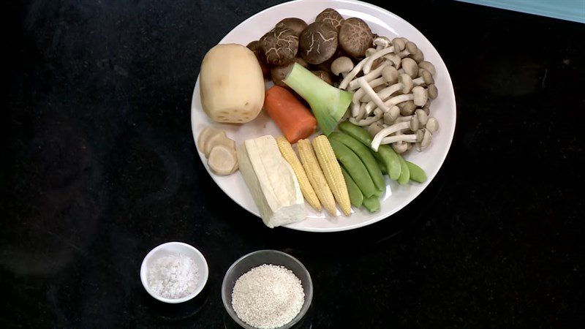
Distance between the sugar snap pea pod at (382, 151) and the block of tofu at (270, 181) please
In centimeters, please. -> 12.7 cm.
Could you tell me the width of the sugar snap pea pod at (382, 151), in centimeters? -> 1.3 cm.
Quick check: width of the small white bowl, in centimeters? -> 7.1 cm.
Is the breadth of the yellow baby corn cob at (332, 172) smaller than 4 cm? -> Yes.
